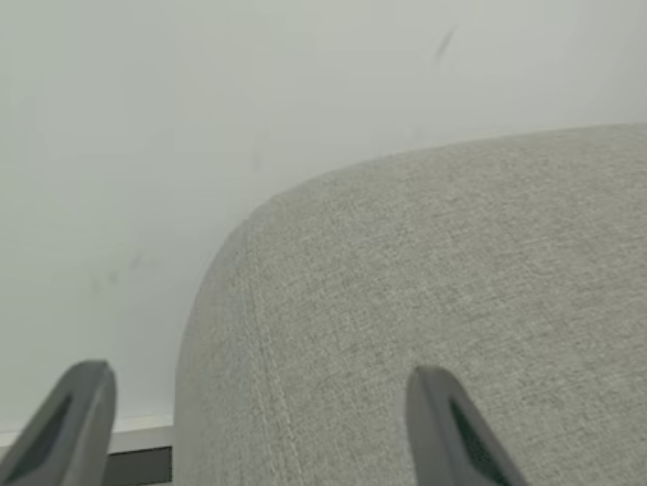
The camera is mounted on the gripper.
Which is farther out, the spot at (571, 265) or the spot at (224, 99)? The spot at (224, 99).
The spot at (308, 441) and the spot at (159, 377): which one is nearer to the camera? The spot at (308, 441).
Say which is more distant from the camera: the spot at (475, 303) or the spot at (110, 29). The spot at (110, 29).
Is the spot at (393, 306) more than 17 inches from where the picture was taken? No.
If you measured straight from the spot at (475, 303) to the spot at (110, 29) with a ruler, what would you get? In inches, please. 12.0 inches.
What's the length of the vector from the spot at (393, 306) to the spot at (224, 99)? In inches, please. 10.6 inches.
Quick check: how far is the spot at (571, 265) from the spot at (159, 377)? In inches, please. 15.4 inches.
